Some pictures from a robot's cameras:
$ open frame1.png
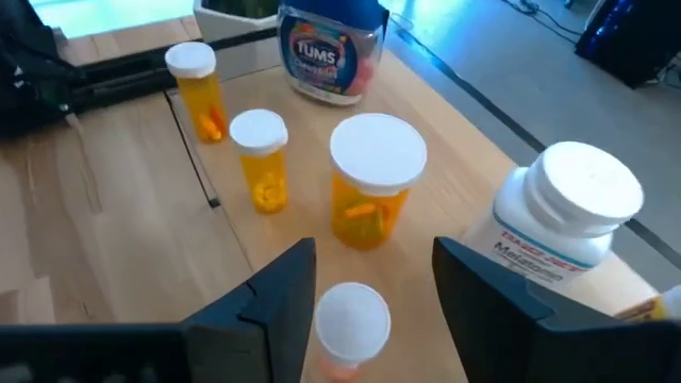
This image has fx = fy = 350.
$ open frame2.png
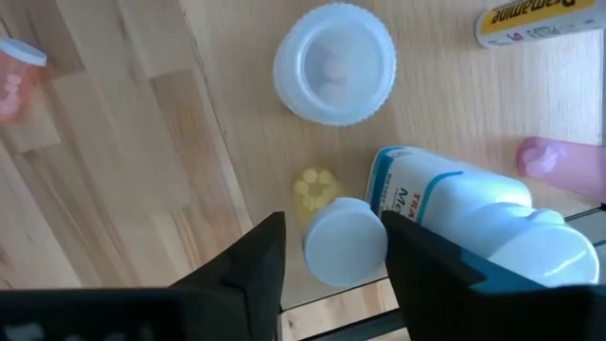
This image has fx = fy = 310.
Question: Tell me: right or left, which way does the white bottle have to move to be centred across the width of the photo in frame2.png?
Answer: left

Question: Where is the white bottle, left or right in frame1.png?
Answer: right

